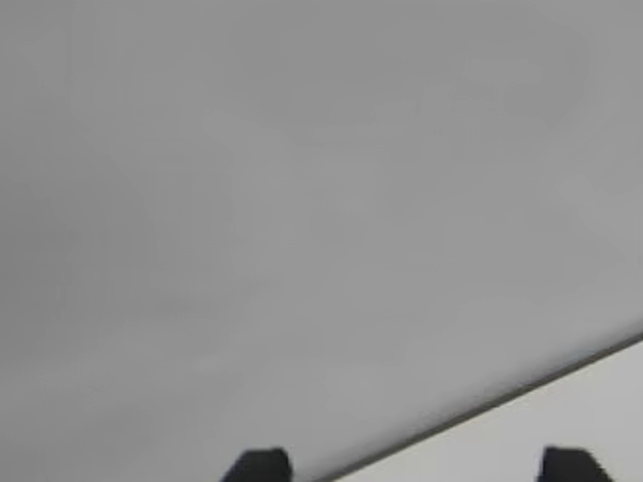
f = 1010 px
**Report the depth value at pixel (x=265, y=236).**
35.3cm

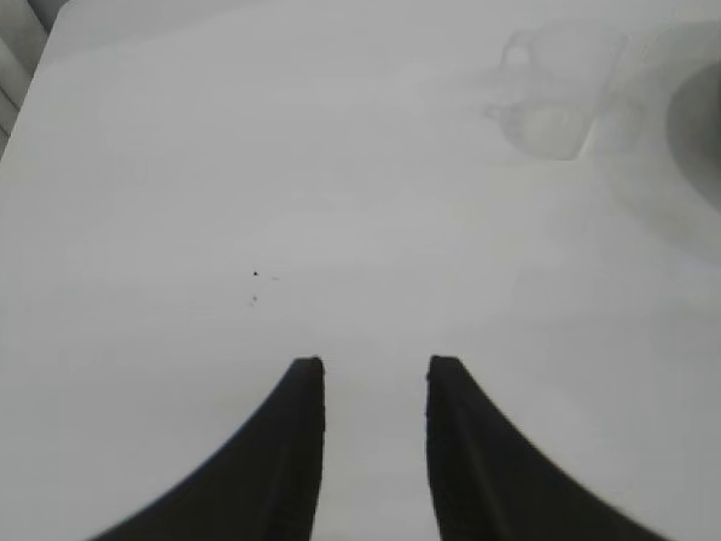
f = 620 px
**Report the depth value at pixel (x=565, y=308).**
39.8cm

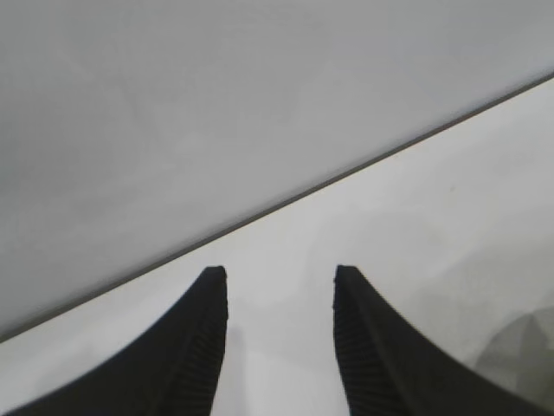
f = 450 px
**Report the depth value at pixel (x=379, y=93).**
34.6cm

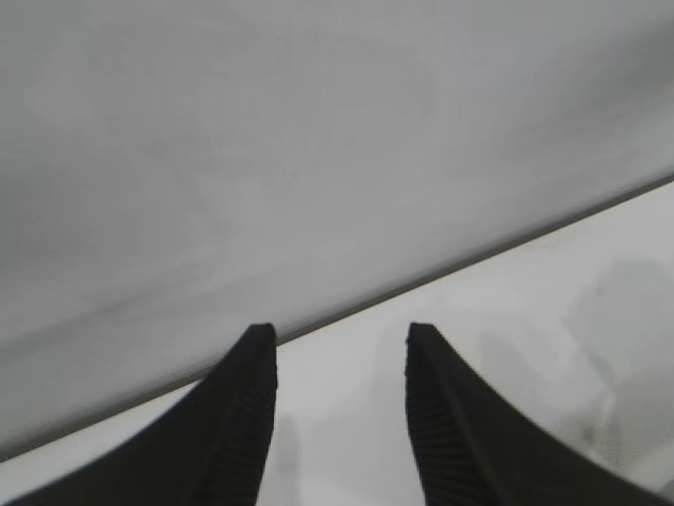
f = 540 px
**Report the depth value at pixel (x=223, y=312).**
31.5cm

